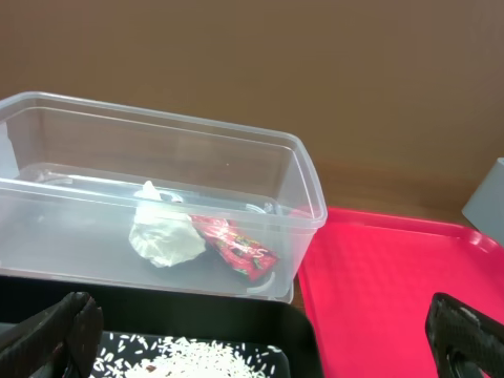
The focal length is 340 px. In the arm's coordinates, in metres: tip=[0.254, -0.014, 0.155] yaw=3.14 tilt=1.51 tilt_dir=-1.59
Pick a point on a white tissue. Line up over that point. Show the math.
White tissue: at (166, 240)
Spot straight below the gripper: below the image
Gap right in the image ≈ -0.056 m
Gap up in the image ≈ 0.147 m
Image right, in the arm's axes = (cos(yaw), sin(yaw)) = (cos(3.14), sin(3.14)) = (-1.000, 0.002)
Image up, in the arm's axes = (-sin(yaw), cos(yaw)) = (-0.002, -1.000)
Move = gap right × image right + gap up × image up = -0.056 × (-1.000, 0.002) + 0.147 × (-0.002, -1.000) = (0.056, -0.147) m
New position = tip + move = (0.254, -0.014) + (0.056, -0.147) = (0.310, -0.161) m
Distance to move = √(0.056² + (-0.147)²) = 0.157 m
Lined up already (within 0.02 m)? 0.157 ≥ 0.02, so no
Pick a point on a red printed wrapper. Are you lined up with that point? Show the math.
Red printed wrapper: at (250, 258)
Spot straight below the gripper: below the image
Gap right in the image ≈ 0.012 m
Gap up in the image ≈ 0.150 m
Image right, in the arm's axes = (cos(yaw), sin(yaw)) = (cos(3.14), sin(3.14)) = (-1.000, 0.002)
Image up, in the arm's axes = (-sin(yaw), cos(yaw)) = (-0.002, -1.000)
Move = gap right × image right + gap up × image up = 0.012 × (-1.000, 0.002) + 0.150 × (-0.002, -1.000) = (-0.012, -0.150) m
New position = tip + move = (0.254, -0.014) + (-0.012, -0.150) = (0.242, -0.164) m
Distance to move = √((-0.012)² + (-0.150)²) = 0.150 m
Lined up (within 0.02 m)? 0.150 ≥ 0.02, so no
